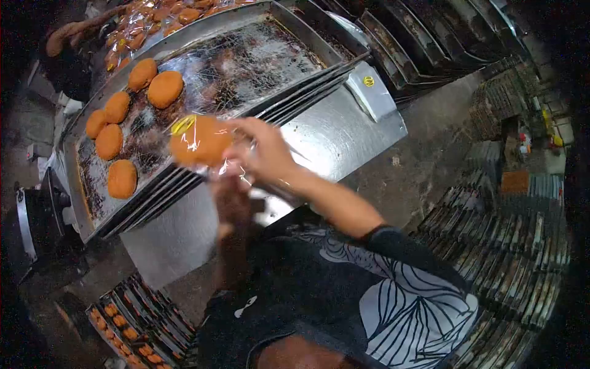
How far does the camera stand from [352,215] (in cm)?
32.8

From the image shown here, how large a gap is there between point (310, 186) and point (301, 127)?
1.115ft

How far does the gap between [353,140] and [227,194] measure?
478 mm

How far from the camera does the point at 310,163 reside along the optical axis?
59.0 centimetres

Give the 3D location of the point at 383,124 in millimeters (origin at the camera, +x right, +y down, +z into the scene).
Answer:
(339, -239, 607)

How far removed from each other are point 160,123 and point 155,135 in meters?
0.030

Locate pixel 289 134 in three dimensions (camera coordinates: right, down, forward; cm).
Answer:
(-0.7, -17.1, 57.7)

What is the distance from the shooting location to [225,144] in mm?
245

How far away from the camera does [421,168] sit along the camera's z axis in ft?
4.807

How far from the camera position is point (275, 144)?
0.848 ft

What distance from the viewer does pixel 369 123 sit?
0.599 metres

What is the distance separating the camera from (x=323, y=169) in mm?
591

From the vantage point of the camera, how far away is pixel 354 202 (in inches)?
13.06

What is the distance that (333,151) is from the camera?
58.9 cm

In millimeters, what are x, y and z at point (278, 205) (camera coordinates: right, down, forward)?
(-38, 46, 562)
